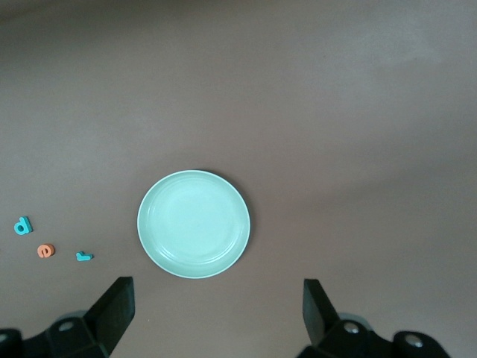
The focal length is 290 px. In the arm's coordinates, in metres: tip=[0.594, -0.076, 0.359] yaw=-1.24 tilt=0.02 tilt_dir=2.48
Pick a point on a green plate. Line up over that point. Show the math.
Green plate: at (194, 224)
Going straight down, the gripper lands at: (235, 190)
Gap right in the image ≈ -0.077 m
Gap up in the image ≈ -0.067 m
Image right, in the arm's axes = (cos(yaw), sin(yaw)) = (cos(-1.24), sin(-1.24)) = (0.325, -0.946)
Image up, in the arm's axes = (-sin(yaw), cos(yaw)) = (0.946, 0.325)
Move = gap right × image right + gap up × image up = -0.077 × (0.325, -0.946) + (-0.067) × (0.946, 0.325) = (-0.088, 0.051) m
Target = tip + move = (0.594, -0.076) + (-0.088, 0.051) = (0.506, -0.025) m
Distance to move = √((-0.088)² + 0.051²) = 0.102 m
Lined up to begin with (within 0.02 m)? 0.102 ≥ 0.02, so no
